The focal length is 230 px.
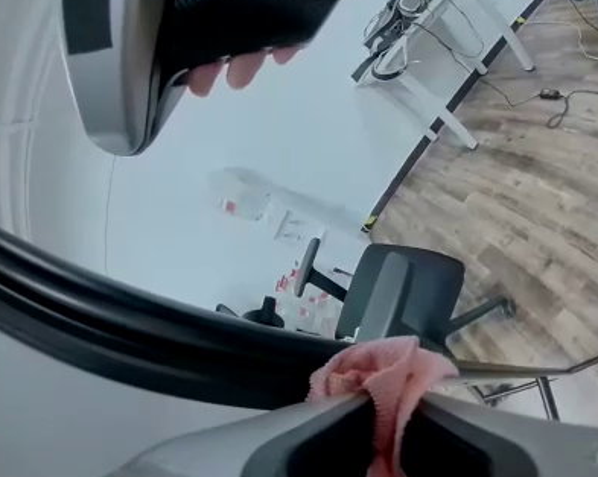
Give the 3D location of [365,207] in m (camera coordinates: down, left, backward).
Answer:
(-0.277, -0.556, -1.915)

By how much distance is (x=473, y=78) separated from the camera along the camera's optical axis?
1341mm

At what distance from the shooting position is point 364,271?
0.870 meters

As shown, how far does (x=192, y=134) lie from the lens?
5.452 ft

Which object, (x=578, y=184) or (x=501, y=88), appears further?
(x=501, y=88)

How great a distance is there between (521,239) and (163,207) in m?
2.332

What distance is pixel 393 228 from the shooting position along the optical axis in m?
1.637

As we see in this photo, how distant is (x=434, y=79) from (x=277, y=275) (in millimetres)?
2088

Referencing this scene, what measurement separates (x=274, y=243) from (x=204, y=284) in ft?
2.971

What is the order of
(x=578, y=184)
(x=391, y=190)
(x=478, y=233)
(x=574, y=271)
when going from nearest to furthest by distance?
(x=574, y=271) → (x=578, y=184) → (x=478, y=233) → (x=391, y=190)

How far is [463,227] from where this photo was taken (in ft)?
3.252

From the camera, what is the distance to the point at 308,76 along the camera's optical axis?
1506 millimetres

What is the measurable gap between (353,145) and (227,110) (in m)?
0.935

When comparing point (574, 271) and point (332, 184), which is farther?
point (332, 184)

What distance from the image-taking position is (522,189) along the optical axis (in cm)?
72.0

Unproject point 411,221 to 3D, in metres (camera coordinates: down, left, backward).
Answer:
(-0.140, -0.761, -1.459)

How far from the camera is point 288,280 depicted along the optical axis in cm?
192.8
